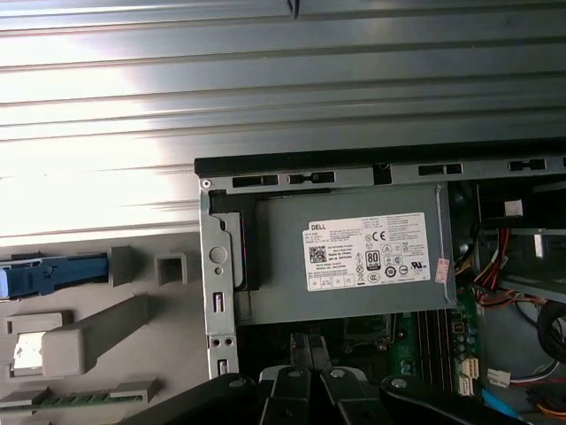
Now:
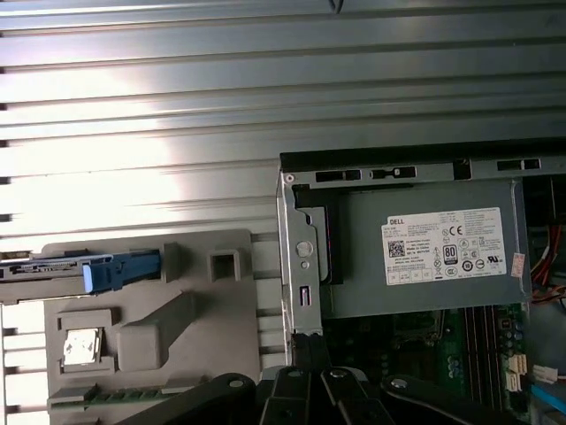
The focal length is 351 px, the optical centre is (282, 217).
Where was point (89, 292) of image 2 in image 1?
[8, 297]
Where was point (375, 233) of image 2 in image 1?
[296, 238]
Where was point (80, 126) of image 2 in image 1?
[34, 129]
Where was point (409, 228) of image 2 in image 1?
[331, 234]
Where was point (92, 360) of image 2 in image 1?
[42, 364]
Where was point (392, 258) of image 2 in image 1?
[313, 263]
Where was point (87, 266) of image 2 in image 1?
[4, 271]
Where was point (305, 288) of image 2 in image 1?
[219, 294]
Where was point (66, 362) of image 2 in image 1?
[16, 366]
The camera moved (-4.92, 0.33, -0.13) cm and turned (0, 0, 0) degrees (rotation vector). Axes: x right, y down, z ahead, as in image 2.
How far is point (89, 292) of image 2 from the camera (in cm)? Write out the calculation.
Same point in image 1: (8, 297)
Lens distortion: small
With the camera's turn undone = (8, 297) rotated by (0, 0, 0) degrees = (8, 297)
Parallax in x = 8 - 89 = -81 px
Pixels from centre = 8 - 282 = -274 px
Depth = (focal length · move right - pixels from centre · move ahead) / parallax = (351 · (-4.92) - (-274) · (-0.13)) / (-81) = (-1726.92 - 35.62) / (-81) = -1762.54 / (-81) = 21.8 cm
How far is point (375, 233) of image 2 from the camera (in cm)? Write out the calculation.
Same point in image 1: (296, 238)
Lens distortion: small
With the camera's turn undone = (296, 238) rotated by (0, 0, 0) degrees = (296, 238)
Parallax in x = 296 - 375 = -79 px
Pixels from centre = 296 - 282 = 14 px
Depth = (focal length · move right - pixels from centre · move ahead) / parallax = (351 · (-4.92) - 14 · (-0.13)) / (-79) = (-1726.92 - (-1.82)) / (-79) = -1725.1 / (-79) = 21.8 cm
